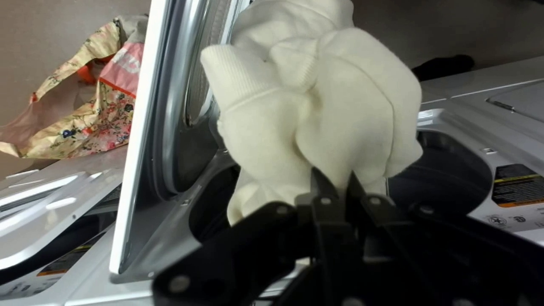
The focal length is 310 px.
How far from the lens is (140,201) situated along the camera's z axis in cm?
38.3

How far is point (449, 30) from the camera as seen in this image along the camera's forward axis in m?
0.996

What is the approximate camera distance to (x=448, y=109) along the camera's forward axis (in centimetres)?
72.4

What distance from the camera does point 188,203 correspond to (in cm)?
62.3

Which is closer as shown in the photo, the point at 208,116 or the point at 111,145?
the point at 208,116

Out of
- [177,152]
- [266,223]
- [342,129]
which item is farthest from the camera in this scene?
[177,152]

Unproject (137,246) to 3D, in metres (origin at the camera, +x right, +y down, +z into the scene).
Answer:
(-0.193, 0.131, 0.438)

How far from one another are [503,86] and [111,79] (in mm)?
1122

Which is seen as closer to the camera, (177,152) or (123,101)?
(177,152)

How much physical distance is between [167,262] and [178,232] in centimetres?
8.6

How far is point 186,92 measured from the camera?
1.195 feet

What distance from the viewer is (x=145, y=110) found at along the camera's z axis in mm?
316

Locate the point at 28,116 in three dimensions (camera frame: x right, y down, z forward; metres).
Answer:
(-0.709, -0.107, 0.899)

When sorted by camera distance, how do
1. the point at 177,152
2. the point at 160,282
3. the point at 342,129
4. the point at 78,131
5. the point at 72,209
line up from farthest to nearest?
1. the point at 78,131
2. the point at 72,209
3. the point at 177,152
4. the point at 342,129
5. the point at 160,282

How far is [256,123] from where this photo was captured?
158 millimetres

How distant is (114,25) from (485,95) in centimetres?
107.3

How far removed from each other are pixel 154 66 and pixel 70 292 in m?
0.324

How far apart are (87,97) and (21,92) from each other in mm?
383

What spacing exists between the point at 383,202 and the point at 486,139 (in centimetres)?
55.4

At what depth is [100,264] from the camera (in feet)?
1.489

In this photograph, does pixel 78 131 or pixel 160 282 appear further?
pixel 78 131

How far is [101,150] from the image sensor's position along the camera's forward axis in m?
1.127

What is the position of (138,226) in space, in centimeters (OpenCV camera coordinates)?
(-17.8, 9.5, 41.0)
